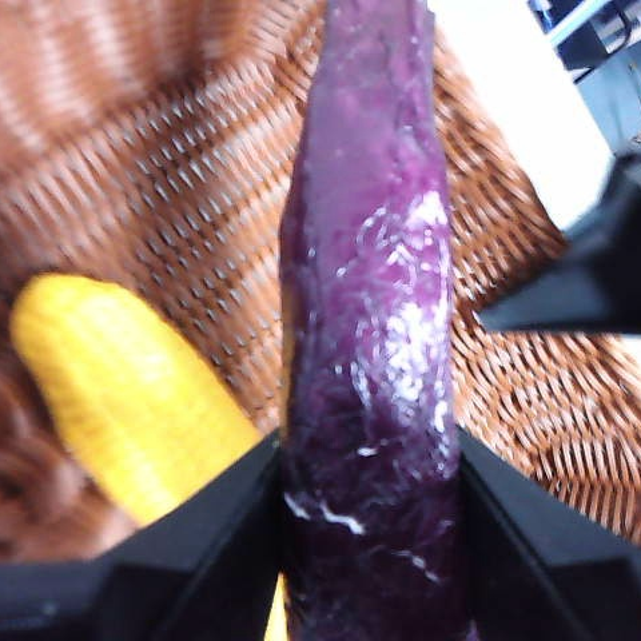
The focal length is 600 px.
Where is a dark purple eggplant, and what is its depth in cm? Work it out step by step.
Position in the image: (371, 307)
Opposite edges: (284, 326), (450, 317)
Size in pixels = sqrt((450 - 284)**2 + (326 - 317)**2) = 166 px
Physical size ~ 2.5 cm
Depth = focal length * physical size / size in pixels = 600 * 2.5 / 166 = 9.0 cm
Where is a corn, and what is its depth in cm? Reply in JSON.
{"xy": [120, 387], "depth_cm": 18.9}
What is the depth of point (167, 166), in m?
0.230
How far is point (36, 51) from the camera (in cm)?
20.0
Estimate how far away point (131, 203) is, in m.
0.224
